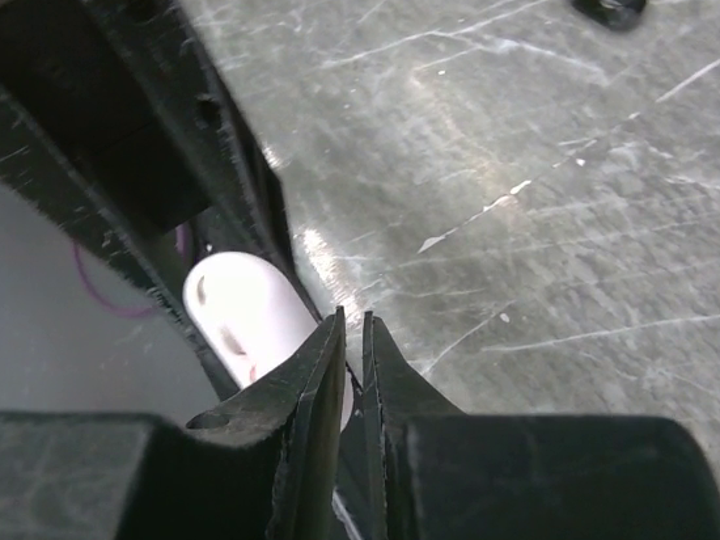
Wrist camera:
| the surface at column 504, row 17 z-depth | 44.3 cm |
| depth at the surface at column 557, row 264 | 41.6 cm |
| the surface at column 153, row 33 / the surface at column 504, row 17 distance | 38.8 cm |
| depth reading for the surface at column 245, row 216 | 16.2 cm |
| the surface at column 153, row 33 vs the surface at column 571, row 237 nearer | The surface at column 153, row 33 |
